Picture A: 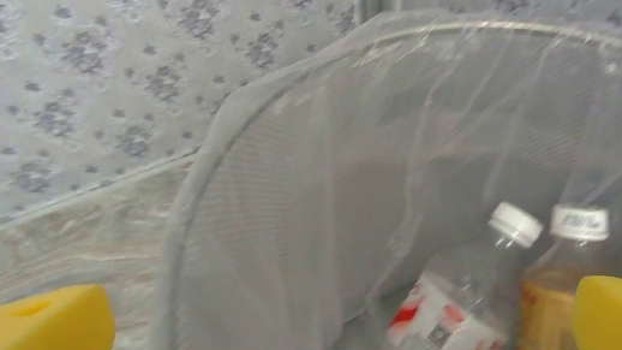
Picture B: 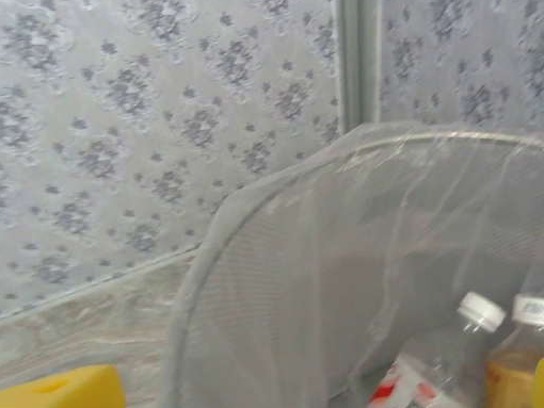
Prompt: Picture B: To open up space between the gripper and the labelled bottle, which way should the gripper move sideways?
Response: Left

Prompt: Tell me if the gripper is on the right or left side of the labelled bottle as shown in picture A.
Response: Left

